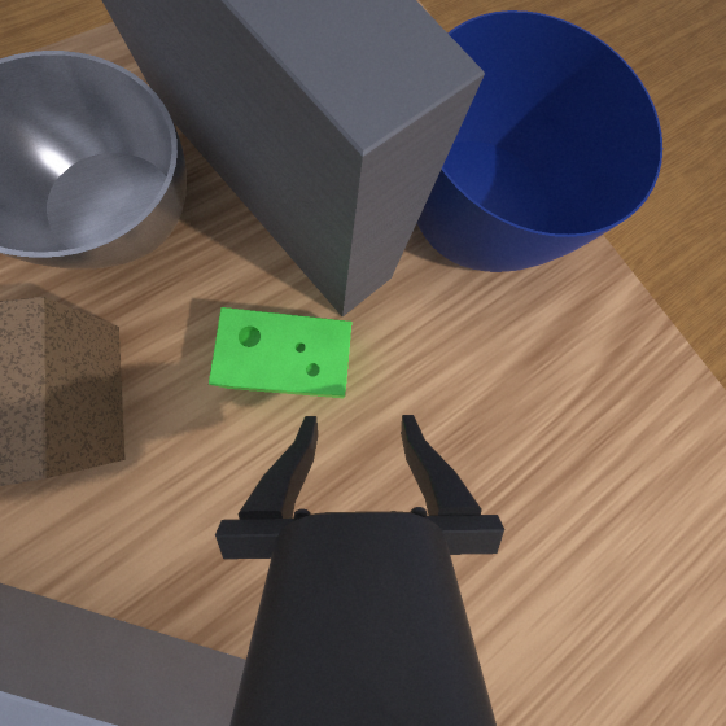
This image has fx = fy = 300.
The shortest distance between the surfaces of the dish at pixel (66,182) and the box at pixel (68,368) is 2.2 centimetres.
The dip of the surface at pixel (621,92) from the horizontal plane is 89°.
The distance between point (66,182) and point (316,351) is 21.4 centimetres.
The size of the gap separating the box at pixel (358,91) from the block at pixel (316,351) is 1.2 centimetres.
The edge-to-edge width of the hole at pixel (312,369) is 0.8 centimetres.
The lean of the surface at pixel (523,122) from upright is 21°.
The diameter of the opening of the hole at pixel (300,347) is 0.6 centimetres.
